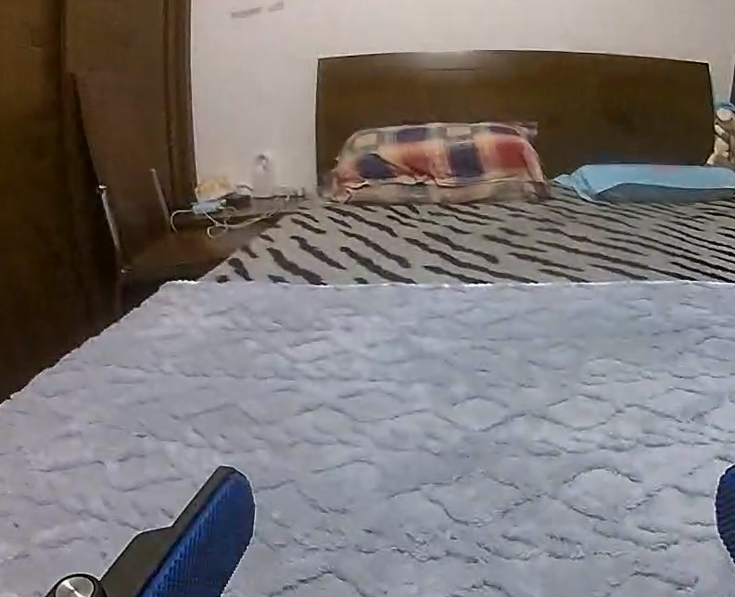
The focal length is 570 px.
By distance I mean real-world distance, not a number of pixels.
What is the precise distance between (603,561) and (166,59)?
218.1 cm

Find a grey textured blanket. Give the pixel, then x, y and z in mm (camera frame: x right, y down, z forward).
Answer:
(487, 415), at (109, 108, 509)

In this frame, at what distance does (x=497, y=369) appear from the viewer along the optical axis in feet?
1.973

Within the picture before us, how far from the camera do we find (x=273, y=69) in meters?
2.041

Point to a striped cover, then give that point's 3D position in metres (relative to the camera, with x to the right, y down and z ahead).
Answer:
(533, 248), at (0.329, -0.100, 1.105)

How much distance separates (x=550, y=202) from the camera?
5.090 feet

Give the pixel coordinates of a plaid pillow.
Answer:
(441, 161)

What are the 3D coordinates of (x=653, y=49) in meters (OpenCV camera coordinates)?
(1.017, -0.943, 1.782)

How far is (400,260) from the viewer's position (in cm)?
114.1

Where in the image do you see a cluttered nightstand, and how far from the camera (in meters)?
(209, 222), 1.830 meters

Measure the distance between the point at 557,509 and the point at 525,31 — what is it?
6.229ft

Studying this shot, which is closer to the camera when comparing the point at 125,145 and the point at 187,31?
the point at 125,145

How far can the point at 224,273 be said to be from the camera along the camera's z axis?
43.18 inches

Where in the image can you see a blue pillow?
[649, 181]

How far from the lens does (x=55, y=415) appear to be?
0.541m

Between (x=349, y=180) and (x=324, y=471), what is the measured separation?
1.337 meters

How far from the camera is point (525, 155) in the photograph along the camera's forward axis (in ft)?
5.202

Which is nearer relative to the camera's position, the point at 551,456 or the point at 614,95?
the point at 551,456

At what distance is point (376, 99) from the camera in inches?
76.93

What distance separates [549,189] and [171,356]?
1.253 meters

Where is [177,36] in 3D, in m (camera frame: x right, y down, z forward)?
(-0.785, -1.000, 1.988)

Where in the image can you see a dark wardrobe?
(14,83)

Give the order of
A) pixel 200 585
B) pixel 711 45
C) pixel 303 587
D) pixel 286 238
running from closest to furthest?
pixel 200 585 → pixel 303 587 → pixel 286 238 → pixel 711 45
